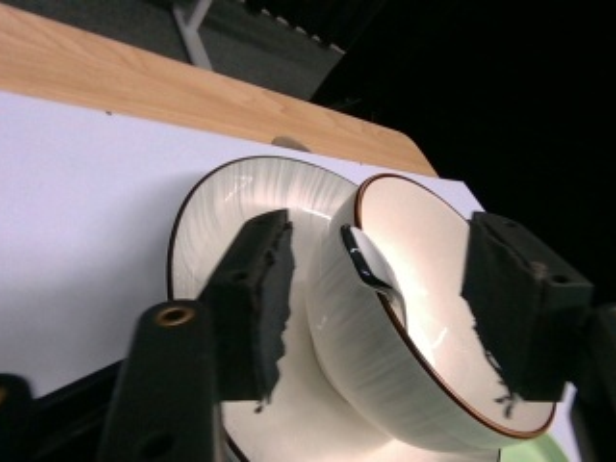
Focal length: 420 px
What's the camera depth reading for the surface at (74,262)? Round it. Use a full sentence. The range from the camera to the surface at (74,262) is 6 inches.
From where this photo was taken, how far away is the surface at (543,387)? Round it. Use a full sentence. Measured from the camera, the surface at (543,387) is 3 inches away.
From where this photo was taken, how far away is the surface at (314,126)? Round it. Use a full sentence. Along the camera's viewing axis, the surface at (314,126) is 15 inches out.
